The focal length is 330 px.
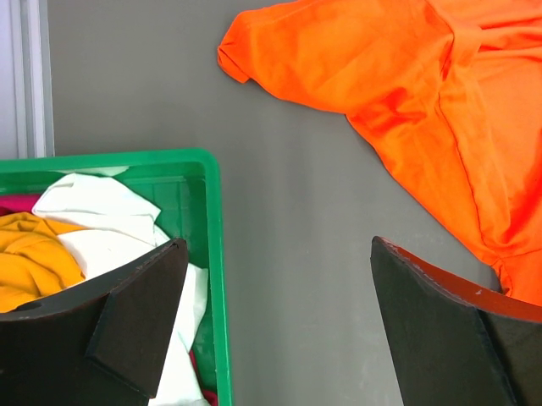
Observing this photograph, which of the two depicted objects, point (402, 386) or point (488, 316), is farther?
point (402, 386)

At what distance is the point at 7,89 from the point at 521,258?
0.576 meters

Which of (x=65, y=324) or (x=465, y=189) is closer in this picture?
(x=65, y=324)

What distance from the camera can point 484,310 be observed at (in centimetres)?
6.9

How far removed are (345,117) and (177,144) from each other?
6.89 inches

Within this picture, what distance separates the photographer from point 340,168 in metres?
0.343

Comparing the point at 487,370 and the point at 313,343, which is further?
the point at 313,343

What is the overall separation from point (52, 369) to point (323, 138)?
31.1cm

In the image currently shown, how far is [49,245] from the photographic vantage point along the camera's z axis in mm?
275

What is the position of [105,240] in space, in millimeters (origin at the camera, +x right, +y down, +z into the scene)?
(-155, 34, 300)

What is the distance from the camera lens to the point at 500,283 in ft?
1.137

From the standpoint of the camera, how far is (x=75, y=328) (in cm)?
6.9

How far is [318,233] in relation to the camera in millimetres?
340

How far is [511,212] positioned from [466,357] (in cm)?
34.0

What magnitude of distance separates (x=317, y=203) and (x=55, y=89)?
11.47 inches

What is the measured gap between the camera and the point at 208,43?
1.114 feet

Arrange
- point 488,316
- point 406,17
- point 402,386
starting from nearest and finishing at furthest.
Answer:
point 488,316
point 402,386
point 406,17

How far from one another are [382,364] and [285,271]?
140 millimetres

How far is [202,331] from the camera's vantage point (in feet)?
1.059

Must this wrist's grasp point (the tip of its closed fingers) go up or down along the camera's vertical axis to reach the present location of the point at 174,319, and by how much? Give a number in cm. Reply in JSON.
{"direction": "down", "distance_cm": 2.8}

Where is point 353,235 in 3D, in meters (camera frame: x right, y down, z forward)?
(0.081, 0.033, 0.342)

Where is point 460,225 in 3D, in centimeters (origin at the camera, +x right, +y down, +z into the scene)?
(19.2, 2.3, 34.1)

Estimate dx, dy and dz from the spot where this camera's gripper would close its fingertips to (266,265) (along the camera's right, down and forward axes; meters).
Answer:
(-0.010, 0.044, 0.188)

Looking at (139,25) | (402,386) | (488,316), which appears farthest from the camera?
(139,25)

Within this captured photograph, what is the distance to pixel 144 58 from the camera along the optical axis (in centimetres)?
33.7

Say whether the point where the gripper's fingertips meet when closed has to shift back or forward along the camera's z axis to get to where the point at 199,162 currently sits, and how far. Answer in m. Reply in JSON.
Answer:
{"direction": "forward", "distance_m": 0.127}

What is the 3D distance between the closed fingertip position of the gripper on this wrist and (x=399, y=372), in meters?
0.068
